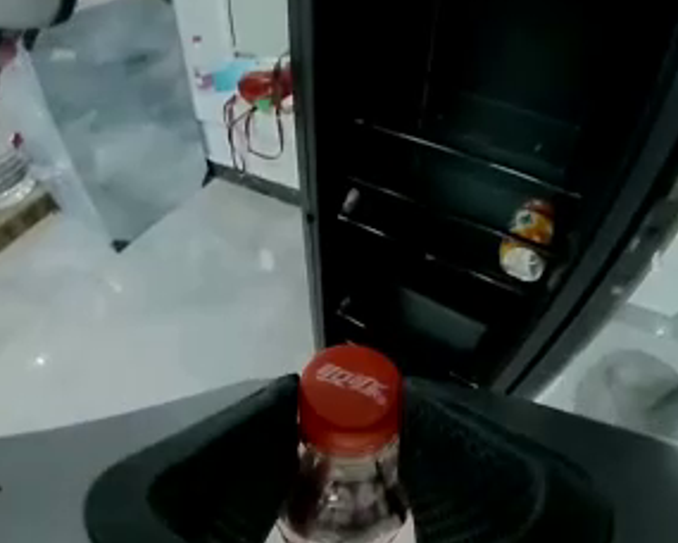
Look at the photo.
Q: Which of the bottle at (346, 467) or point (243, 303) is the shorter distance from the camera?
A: the bottle at (346, 467)
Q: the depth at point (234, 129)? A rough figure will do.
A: ~1224 mm
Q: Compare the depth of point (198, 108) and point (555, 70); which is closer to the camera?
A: point (555, 70)
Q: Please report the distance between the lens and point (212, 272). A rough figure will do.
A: ~1182 mm
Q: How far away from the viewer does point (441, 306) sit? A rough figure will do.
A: ~773 mm
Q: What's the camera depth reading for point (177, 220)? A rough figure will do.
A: ~1348 mm
